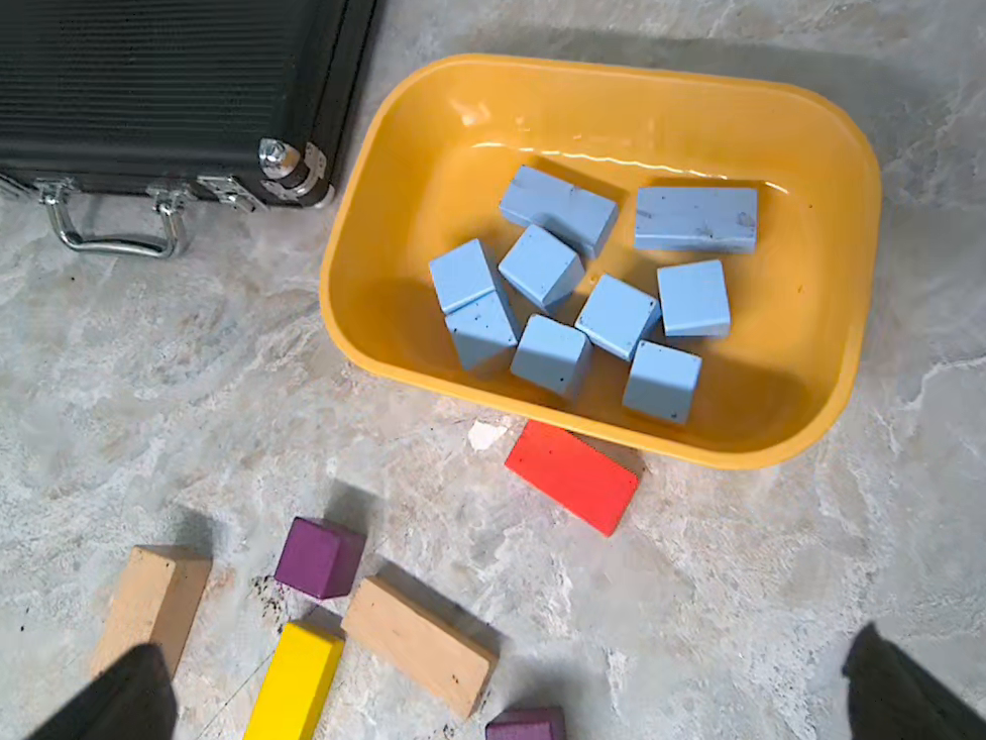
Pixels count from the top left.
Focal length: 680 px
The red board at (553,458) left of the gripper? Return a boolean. false
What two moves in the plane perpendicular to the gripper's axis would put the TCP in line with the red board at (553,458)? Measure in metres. 0.028 metres right, 0.128 metres down
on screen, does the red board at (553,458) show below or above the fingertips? above
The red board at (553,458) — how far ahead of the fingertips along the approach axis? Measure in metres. 0.202 metres
